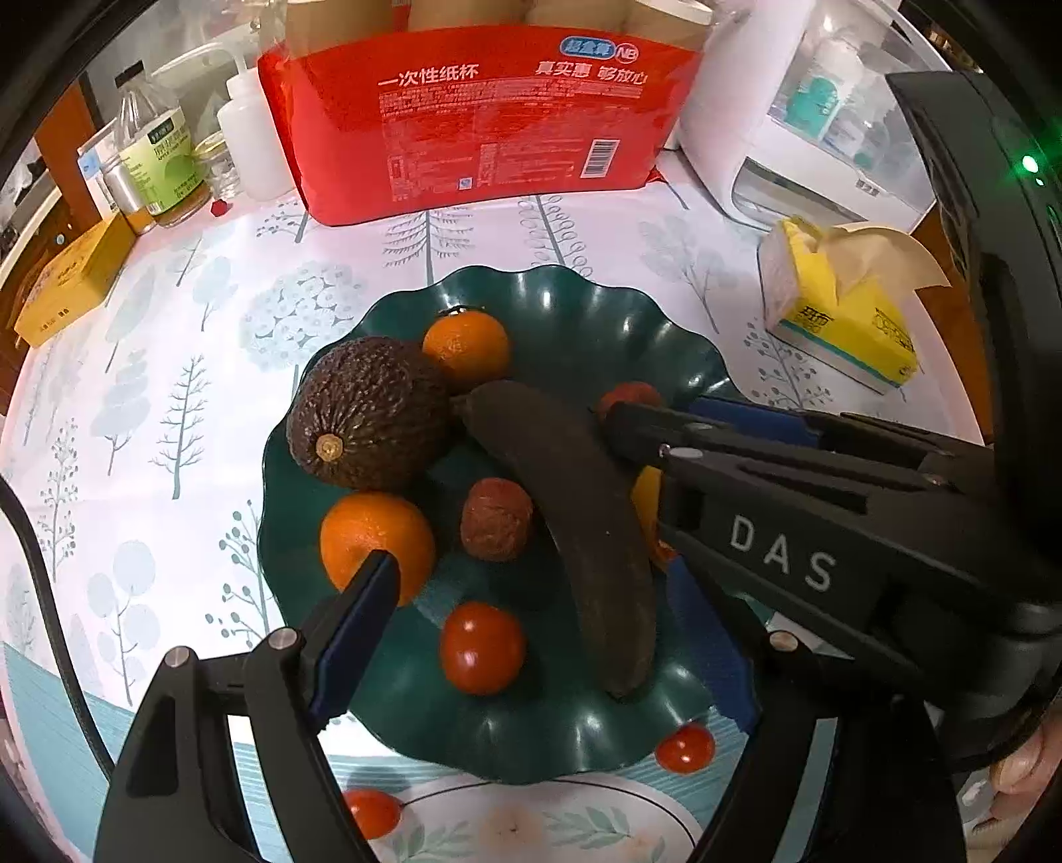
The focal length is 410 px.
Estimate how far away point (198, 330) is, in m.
0.202
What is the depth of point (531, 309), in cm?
20.5
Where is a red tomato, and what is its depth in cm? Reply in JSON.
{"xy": [481, 645], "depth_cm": 13.4}
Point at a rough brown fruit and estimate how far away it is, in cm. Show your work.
Pixel: (496, 520)
Edge pixels: (489, 561), (503, 479)
Apparent size = sqrt((503 - 489)^2 + (561 - 479)^2) = 83 px
Real size: about 3.1 cm
Distance from the camera = focal length * real size / apparent size = 410 * 3.1 / 83 = 15.3 cm
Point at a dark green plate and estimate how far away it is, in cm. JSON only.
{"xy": [581, 340], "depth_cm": 20.8}
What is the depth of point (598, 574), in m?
0.142
